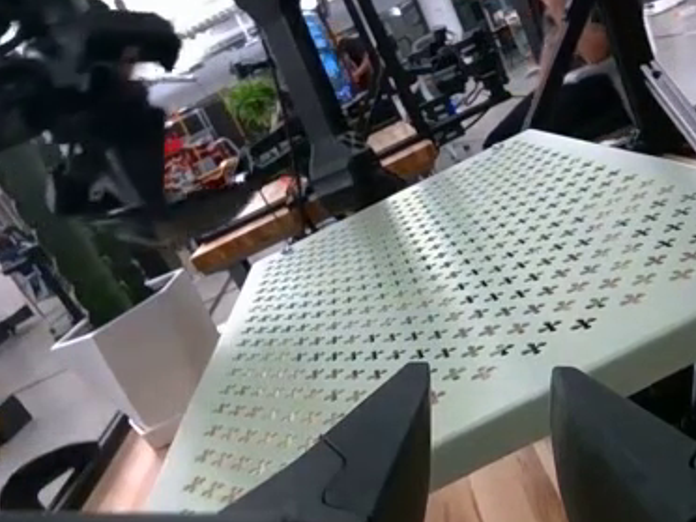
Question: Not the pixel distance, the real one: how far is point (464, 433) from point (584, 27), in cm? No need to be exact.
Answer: 71 centimetres.

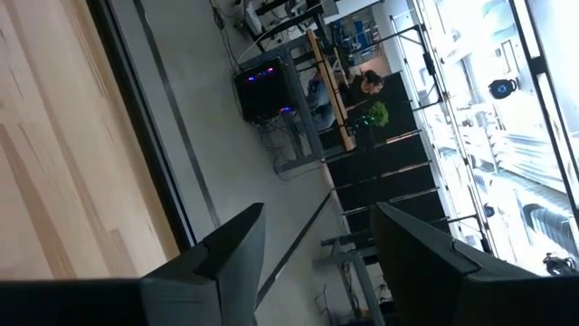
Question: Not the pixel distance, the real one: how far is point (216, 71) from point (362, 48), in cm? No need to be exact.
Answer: 222 centimetres.

